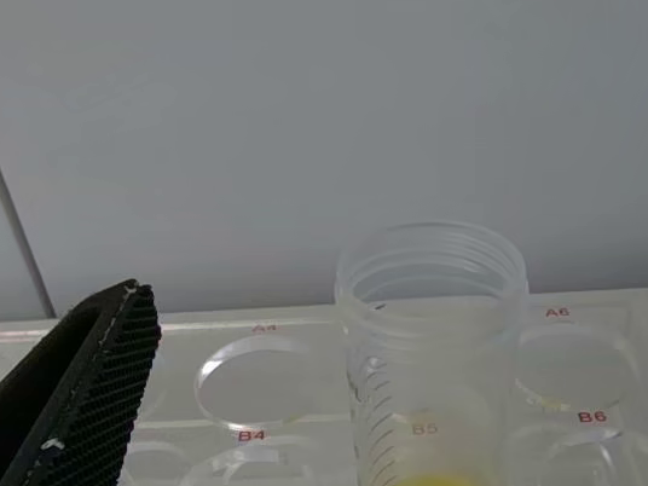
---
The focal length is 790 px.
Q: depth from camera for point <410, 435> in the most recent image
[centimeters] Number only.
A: 13.1
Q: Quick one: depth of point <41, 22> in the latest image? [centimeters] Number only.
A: 27.7
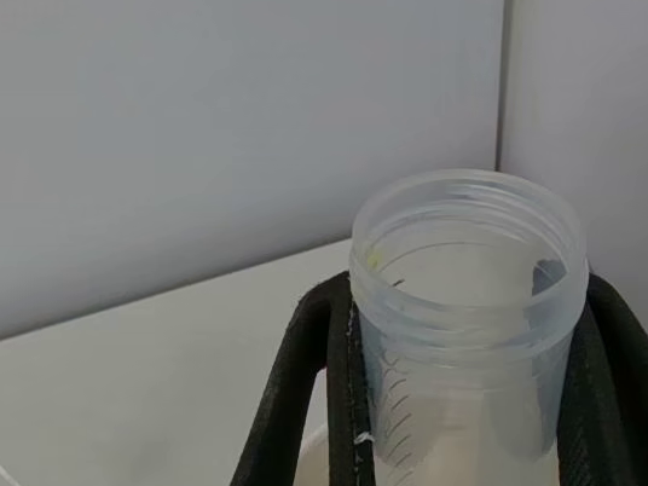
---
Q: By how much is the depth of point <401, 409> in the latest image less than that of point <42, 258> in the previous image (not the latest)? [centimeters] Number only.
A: 21.6
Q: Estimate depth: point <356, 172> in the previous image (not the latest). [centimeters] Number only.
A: 30.5
